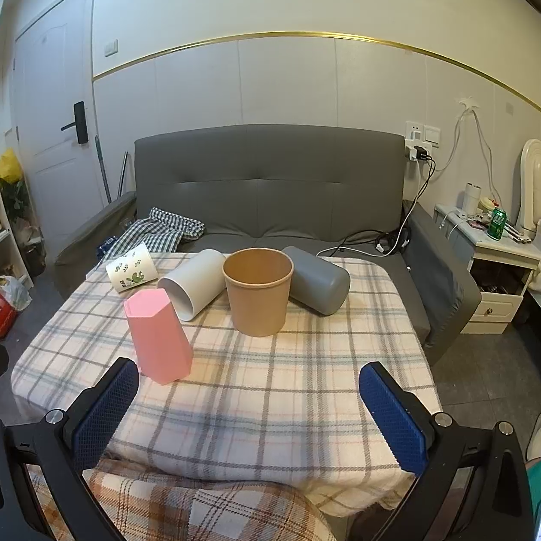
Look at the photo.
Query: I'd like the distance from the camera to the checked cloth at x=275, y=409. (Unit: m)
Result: 0.248m
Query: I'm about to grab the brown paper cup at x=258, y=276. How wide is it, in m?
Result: 0.071m
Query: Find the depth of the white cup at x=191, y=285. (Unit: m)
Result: 0.338m
